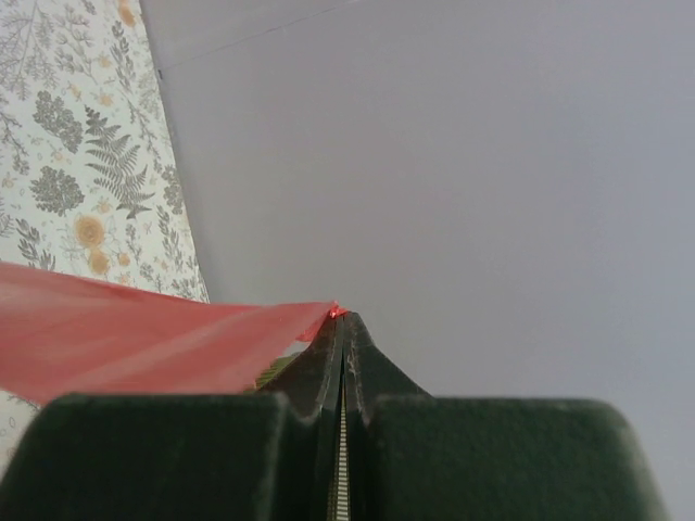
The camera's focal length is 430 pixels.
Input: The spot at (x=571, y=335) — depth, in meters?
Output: 0.575 m.
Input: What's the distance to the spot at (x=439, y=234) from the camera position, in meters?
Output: 0.603 m.
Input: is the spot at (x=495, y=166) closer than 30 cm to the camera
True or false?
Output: False.
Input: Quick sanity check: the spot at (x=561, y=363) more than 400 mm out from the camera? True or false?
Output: True.
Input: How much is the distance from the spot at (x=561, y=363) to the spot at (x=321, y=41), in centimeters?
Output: 56.1 cm.
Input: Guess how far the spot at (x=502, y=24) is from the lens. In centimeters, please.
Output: 52.6 cm.
